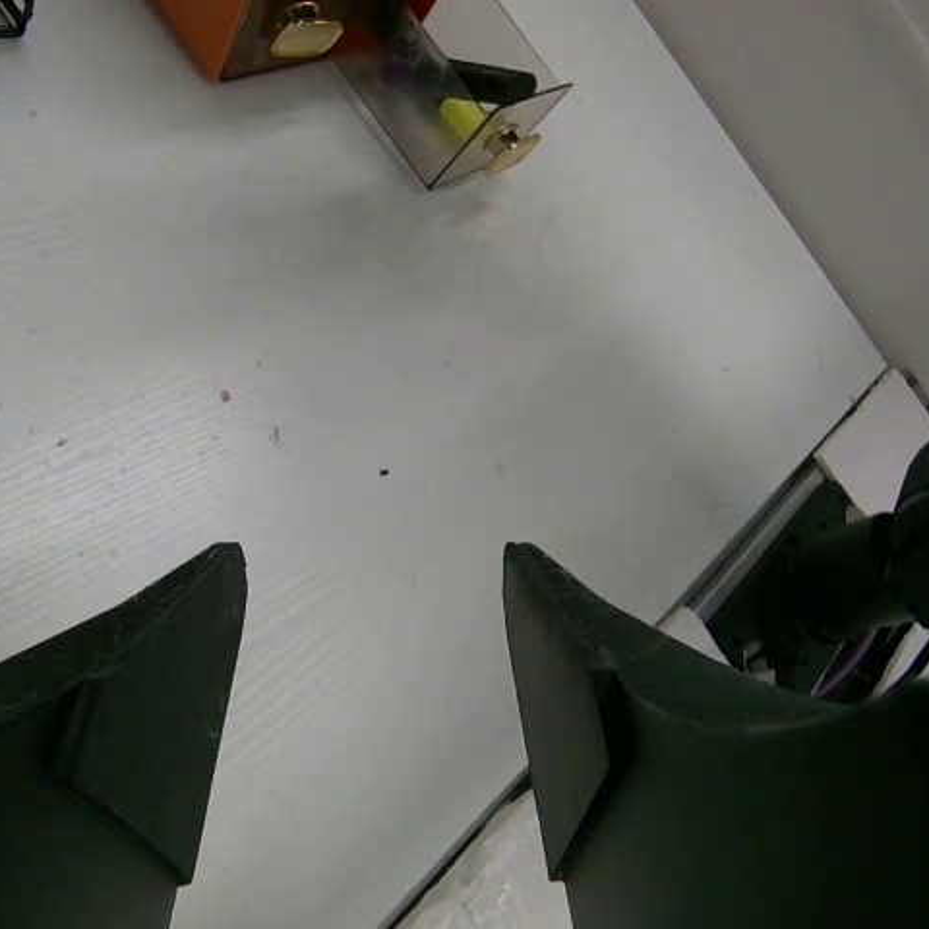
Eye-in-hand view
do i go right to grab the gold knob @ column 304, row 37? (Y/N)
N.

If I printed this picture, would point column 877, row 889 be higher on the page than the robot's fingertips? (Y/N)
N.

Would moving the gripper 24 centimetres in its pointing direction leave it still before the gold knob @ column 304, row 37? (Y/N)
Y.

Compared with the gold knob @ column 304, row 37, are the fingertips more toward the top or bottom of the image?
Bottom.

